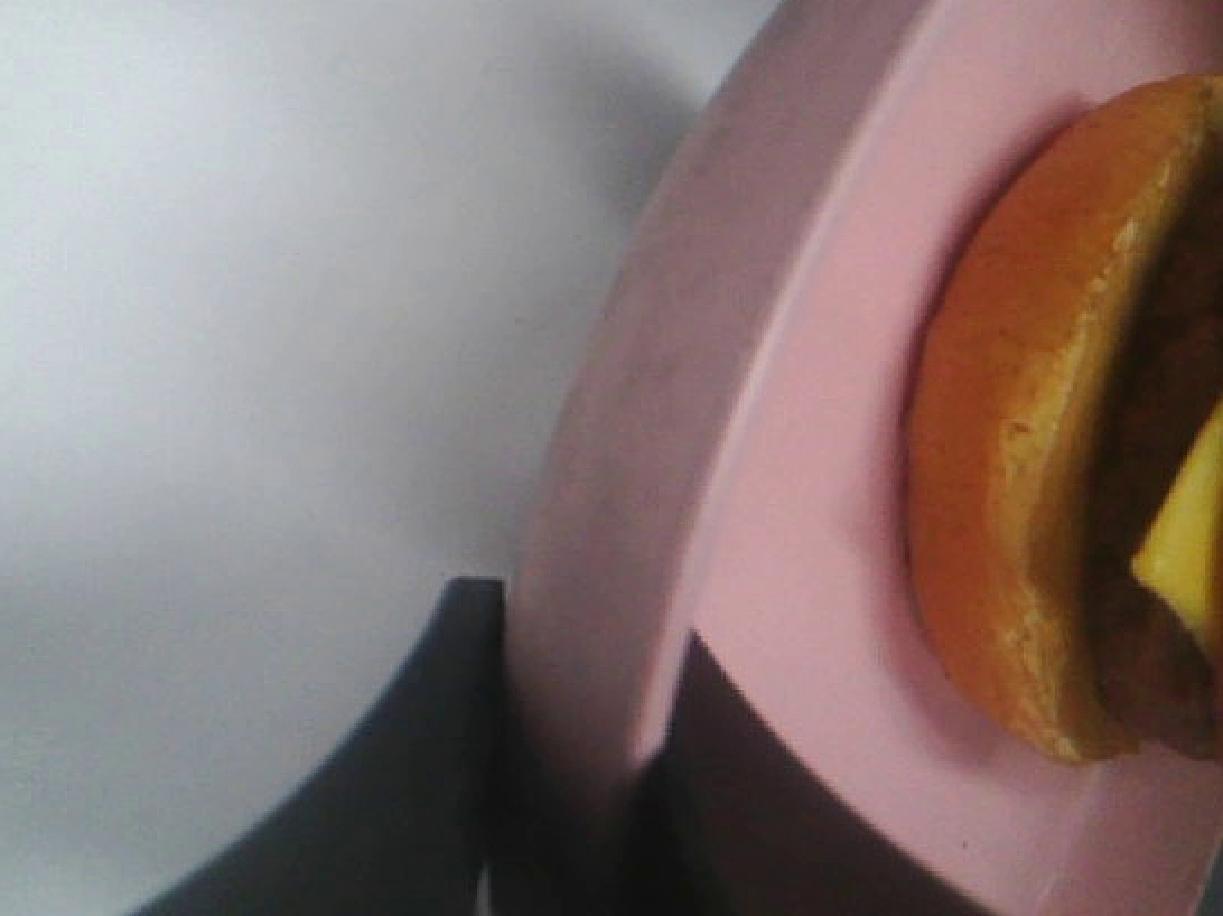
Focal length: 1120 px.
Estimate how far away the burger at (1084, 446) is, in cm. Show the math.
Actual span ≈ 8.9 cm
Edges: (1073, 762), (1096, 109)
Span in the image = sqrt((1096 - 1073)^2 + (762 - 109)^2) = 653 px
Depth = focal length * actual span / span in the image = 1120 * 8.9 / 653 = 15.3 cm
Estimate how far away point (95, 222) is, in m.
0.181
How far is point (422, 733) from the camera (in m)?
0.083
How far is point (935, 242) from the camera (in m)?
0.153
